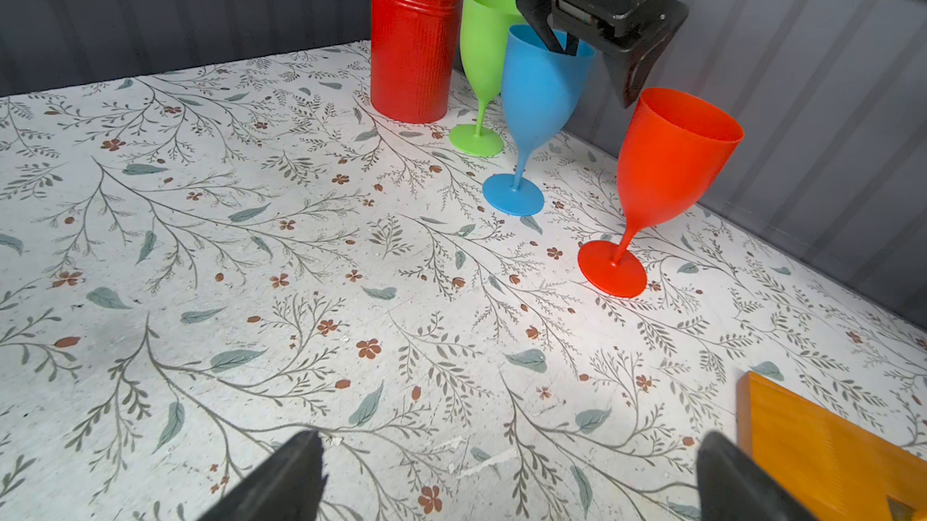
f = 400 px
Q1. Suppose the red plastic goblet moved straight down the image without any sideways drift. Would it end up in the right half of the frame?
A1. Yes.

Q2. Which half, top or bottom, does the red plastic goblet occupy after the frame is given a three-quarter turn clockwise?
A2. Top.

